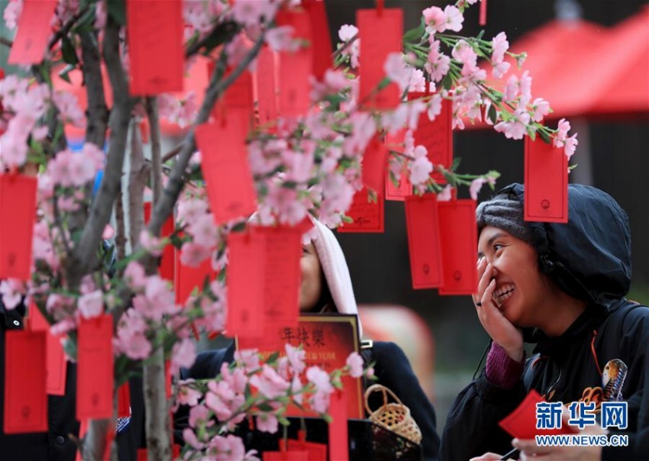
In this picture, how far from the camera is the red envelope at (295, 67), in m?
Answer:
1.79
So which is further, the hanging cord at (593, 351) or the tree branch at (112, 159)?
Answer:
hanging cord
Depth reading at the jacket hood at (586, 246), in m?
Answer:
2.44
